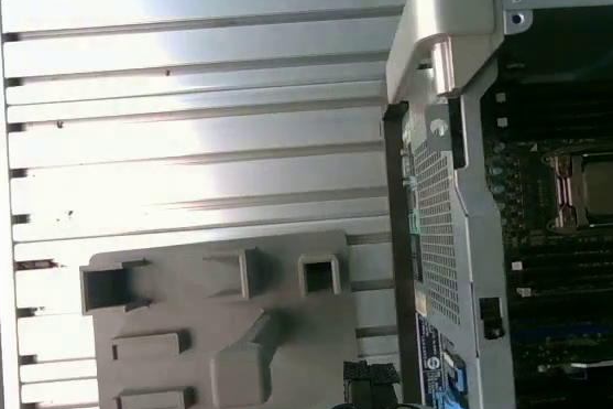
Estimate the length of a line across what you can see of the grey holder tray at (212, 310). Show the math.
Actual size ≈ 21.8 cm
Edges: (97, 366), (358, 331)
Size in pixels = √((358 - 97)² + (366 - 331)²) = 263 px
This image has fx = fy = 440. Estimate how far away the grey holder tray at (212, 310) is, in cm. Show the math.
Depth = focal length × actual size / size in pixels = 440 × 21.8 / 263 = 36.5 cm
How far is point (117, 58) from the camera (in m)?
0.38
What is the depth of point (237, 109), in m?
0.38
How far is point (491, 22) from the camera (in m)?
0.21
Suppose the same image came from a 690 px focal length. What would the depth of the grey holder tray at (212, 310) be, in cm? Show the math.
Depth = focal length × actual size / size in pixels = 690 × 21.8 / 263 = 57.2 cm
